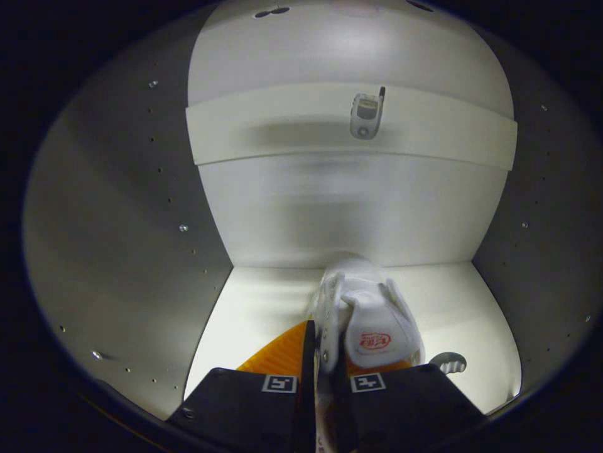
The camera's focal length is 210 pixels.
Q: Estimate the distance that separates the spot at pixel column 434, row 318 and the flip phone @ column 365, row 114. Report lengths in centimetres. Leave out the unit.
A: 23.9
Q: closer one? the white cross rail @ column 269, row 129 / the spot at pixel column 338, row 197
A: white cross rail @ column 269, row 129
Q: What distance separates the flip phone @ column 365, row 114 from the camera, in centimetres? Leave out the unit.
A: 14.3
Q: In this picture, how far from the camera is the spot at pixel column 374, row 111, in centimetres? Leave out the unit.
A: 13.9
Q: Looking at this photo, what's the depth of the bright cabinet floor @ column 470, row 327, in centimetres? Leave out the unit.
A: 13.9
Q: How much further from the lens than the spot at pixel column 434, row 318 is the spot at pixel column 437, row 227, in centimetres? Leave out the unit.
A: 3.5
